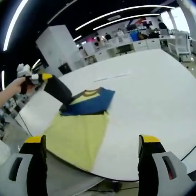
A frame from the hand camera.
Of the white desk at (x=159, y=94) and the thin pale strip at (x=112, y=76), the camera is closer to the white desk.
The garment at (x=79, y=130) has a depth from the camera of 13.6 inches.
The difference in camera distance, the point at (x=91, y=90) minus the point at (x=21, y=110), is -25.4 inches.
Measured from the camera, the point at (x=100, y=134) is 11.5 inches away.
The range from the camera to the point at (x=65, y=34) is 104.7 inches.
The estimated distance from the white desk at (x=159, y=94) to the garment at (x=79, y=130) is 15.1 inches.
